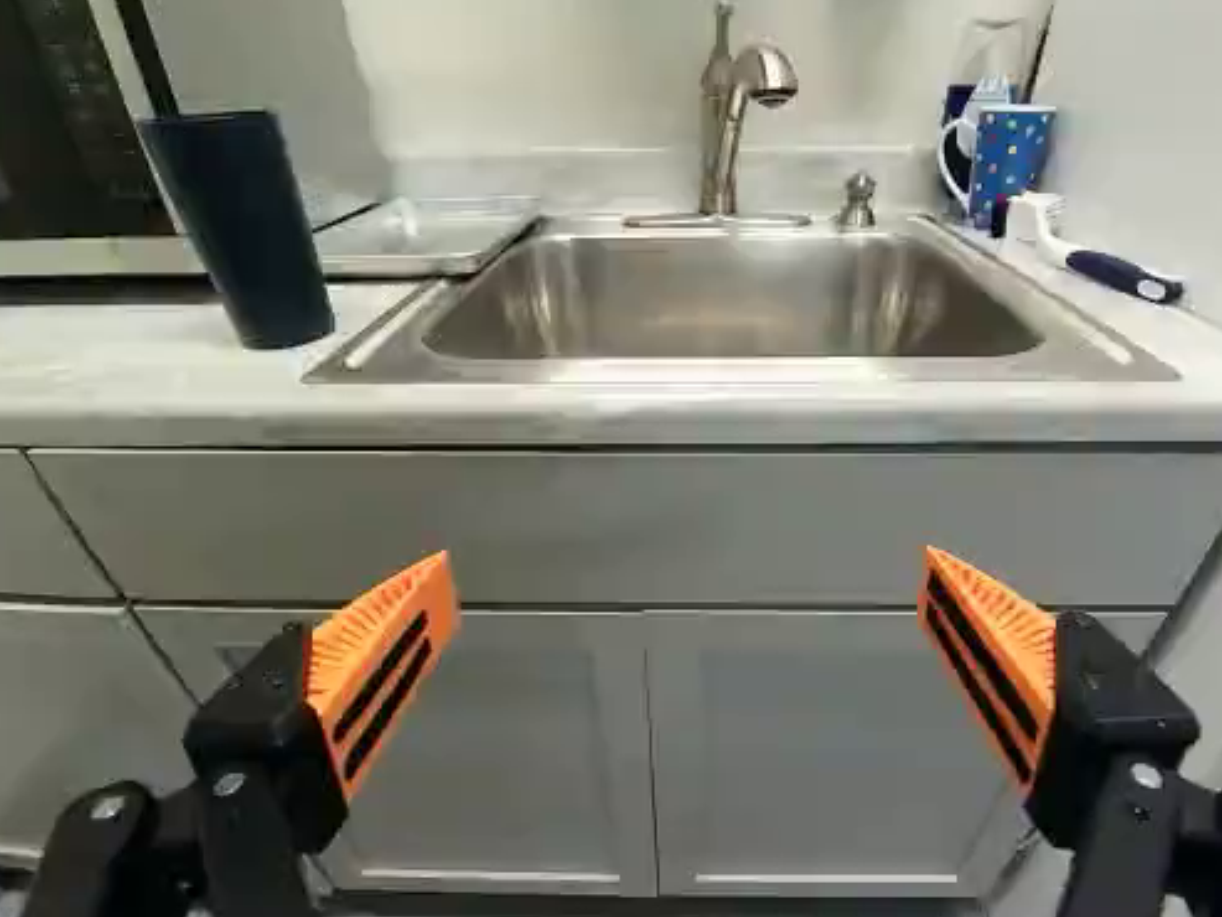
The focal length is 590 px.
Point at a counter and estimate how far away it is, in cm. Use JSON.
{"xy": [90, 377], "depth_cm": 45.0}
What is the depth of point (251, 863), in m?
0.092
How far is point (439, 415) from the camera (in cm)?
41.6
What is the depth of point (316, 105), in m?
0.690
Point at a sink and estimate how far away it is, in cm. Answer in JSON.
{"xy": [722, 370], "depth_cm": 43.6}
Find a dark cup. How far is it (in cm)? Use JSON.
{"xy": [246, 236], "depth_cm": 43.8}
